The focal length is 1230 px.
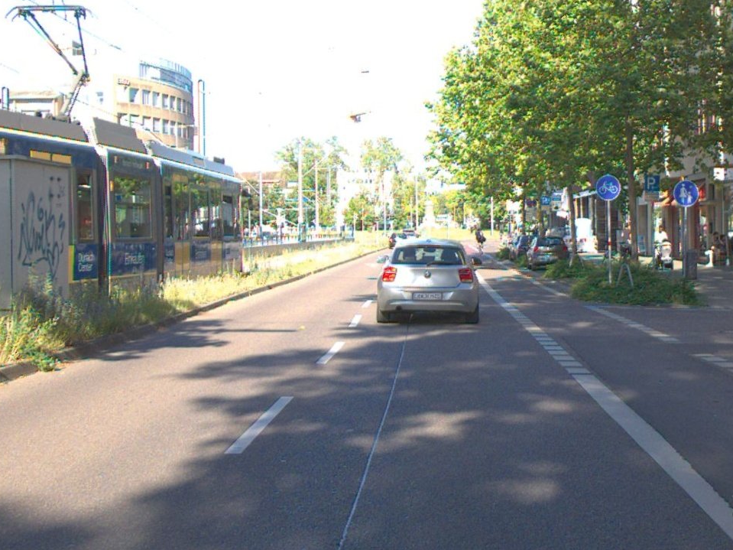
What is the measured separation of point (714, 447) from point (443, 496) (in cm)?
256

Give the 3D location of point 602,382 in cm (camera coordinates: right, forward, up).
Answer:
(248, 1285, -107)

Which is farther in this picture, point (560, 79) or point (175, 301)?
point (560, 79)

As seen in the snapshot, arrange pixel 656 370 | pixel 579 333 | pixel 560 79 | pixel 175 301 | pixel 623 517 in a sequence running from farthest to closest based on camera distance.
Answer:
pixel 560 79, pixel 175 301, pixel 579 333, pixel 656 370, pixel 623 517

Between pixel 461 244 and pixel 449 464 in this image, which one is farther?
pixel 461 244

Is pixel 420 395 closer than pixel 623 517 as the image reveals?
No

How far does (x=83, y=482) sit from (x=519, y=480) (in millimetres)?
2646

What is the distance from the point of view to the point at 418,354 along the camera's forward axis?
15919 mm

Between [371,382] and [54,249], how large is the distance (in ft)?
17.0

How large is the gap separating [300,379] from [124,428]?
11.8 feet

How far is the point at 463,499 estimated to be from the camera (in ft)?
23.4

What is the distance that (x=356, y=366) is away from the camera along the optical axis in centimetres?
1441

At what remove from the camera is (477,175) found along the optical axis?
57.1 metres

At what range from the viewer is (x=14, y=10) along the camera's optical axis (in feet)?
77.9

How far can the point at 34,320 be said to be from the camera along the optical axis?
48.3 feet

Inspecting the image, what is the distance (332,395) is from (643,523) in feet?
18.5

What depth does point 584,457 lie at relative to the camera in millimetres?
8381

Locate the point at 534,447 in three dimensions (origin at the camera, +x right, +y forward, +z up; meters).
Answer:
(1.20, 8.78, -1.17)

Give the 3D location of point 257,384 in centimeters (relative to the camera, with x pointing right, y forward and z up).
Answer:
(-110, 1266, -105)

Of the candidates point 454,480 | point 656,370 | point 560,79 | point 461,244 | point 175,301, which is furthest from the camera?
point 560,79

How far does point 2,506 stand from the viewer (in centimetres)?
703

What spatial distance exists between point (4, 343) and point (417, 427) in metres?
5.62

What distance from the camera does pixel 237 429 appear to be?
9.68 meters
